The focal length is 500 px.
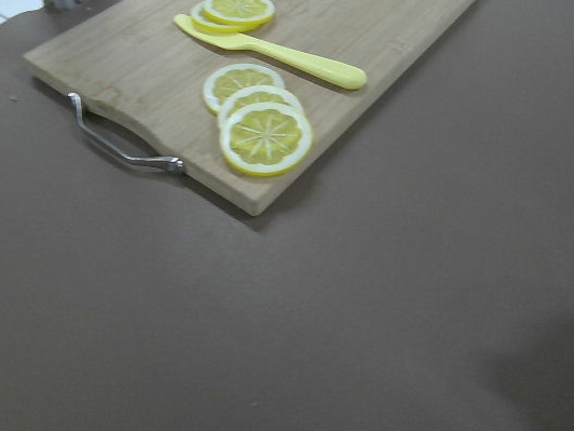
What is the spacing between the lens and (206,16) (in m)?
0.399

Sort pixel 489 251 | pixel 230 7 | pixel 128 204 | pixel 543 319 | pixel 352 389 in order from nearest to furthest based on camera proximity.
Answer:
pixel 352 389 → pixel 543 319 → pixel 489 251 → pixel 128 204 → pixel 230 7

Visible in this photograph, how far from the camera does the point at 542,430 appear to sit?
9.31 inches

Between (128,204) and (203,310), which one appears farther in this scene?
(128,204)

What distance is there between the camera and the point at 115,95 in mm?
354

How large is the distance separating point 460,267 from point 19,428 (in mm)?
241

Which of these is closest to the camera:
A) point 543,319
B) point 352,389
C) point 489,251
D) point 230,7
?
point 352,389

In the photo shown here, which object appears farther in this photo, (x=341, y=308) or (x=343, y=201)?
(x=343, y=201)

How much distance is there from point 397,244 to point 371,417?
0.331 feet

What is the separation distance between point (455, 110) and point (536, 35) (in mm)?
130

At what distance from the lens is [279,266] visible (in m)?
0.289

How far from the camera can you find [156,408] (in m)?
0.242

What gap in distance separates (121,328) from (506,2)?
42.8cm

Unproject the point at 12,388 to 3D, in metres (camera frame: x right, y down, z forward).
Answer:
(-0.136, 0.085, 0.248)

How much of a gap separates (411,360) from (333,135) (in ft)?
0.510

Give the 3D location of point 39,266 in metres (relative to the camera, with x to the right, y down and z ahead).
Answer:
(-0.144, 0.029, 0.290)

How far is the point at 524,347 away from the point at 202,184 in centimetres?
20.6

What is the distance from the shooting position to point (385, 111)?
0.368 meters

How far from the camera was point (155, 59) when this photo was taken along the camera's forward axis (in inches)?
14.92

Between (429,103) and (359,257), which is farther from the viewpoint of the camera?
(429,103)

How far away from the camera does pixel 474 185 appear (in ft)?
1.069

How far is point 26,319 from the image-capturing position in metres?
0.270

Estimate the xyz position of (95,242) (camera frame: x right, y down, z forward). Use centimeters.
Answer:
(-11.5, 1.6, 30.0)
